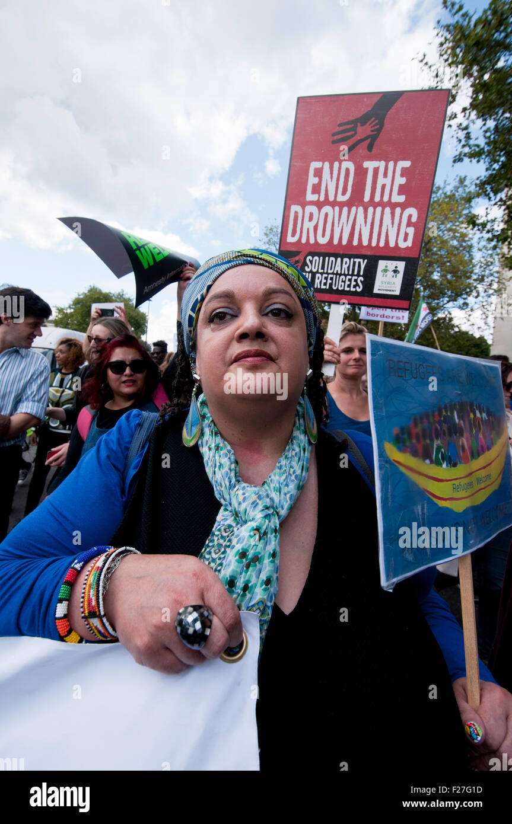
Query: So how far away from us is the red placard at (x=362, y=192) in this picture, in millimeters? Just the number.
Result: 1412
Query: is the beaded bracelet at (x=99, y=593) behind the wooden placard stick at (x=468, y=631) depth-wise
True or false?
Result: false
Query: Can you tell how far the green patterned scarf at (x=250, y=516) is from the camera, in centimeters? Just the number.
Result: 59.6
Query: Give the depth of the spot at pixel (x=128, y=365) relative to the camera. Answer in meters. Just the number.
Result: 1.417
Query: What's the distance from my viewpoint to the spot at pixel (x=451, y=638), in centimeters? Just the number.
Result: 67.1
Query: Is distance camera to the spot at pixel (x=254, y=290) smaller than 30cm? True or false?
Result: false
